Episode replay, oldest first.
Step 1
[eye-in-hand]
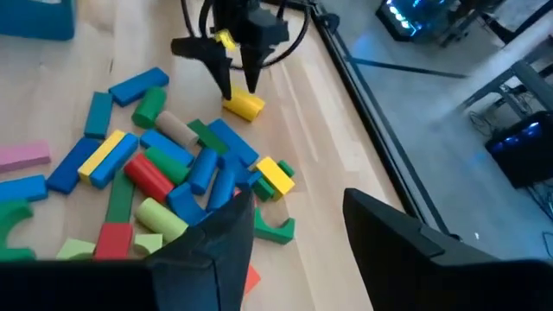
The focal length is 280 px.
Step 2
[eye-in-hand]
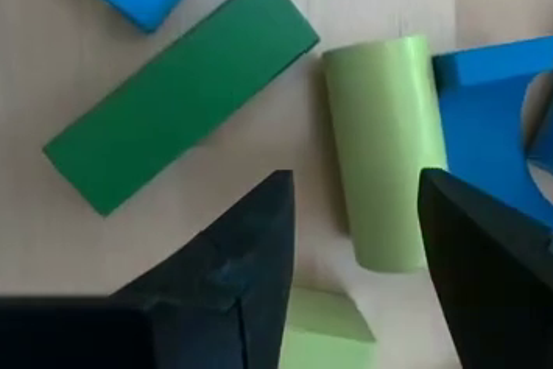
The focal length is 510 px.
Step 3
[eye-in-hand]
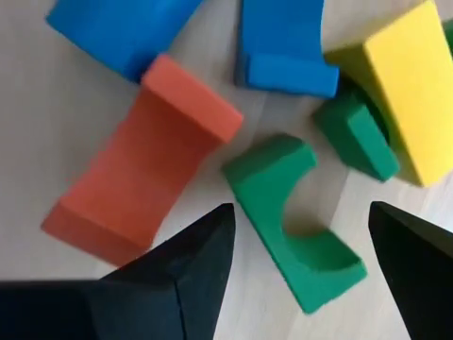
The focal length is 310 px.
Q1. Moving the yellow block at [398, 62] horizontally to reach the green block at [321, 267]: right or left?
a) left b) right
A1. a

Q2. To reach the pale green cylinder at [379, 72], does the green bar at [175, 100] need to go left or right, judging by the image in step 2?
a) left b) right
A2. b

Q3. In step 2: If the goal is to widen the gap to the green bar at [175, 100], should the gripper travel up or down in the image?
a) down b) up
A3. a

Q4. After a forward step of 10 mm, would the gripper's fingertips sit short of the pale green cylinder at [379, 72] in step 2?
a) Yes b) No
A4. a

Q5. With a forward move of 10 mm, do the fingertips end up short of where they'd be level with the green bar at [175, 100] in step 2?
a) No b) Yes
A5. b

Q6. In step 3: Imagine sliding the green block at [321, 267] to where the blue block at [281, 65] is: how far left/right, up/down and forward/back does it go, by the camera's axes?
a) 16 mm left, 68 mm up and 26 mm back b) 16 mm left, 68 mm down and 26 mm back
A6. a

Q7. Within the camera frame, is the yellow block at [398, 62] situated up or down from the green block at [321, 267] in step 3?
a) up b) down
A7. a

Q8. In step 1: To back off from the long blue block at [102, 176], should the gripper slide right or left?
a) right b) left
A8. a

